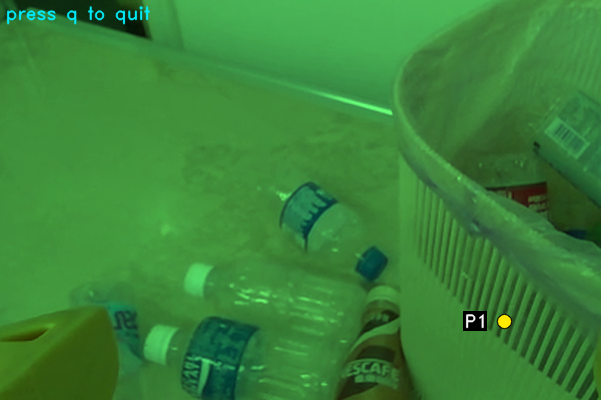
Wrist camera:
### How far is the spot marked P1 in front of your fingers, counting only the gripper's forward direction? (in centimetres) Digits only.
16.3

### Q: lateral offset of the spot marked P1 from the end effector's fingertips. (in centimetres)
right by 7.9

